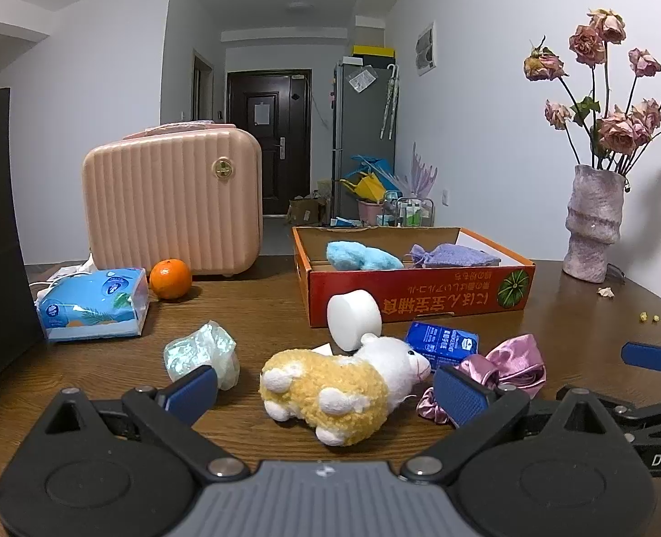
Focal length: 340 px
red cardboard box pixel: (419, 294)
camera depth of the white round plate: No white round plate in view
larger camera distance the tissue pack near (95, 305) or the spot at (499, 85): The spot at (499, 85)
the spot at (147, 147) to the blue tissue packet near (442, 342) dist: 0.476 meters
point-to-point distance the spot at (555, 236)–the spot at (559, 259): 0.080 meters
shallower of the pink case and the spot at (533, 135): The pink case
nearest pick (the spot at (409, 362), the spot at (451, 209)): The spot at (409, 362)
